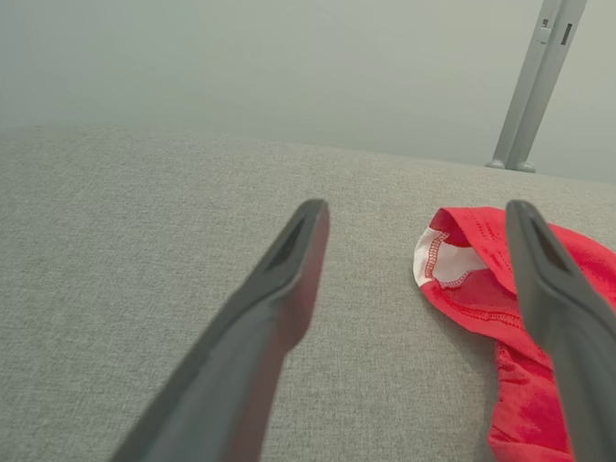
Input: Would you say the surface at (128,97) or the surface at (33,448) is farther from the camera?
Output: The surface at (128,97)
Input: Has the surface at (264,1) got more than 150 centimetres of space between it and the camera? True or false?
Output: False
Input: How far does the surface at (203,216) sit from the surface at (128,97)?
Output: 51.3 centimetres
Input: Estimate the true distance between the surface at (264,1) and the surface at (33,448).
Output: 61.8 centimetres
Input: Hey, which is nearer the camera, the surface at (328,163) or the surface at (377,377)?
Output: The surface at (377,377)
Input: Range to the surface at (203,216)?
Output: 34.8 centimetres
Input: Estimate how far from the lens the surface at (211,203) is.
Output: 36.2 centimetres
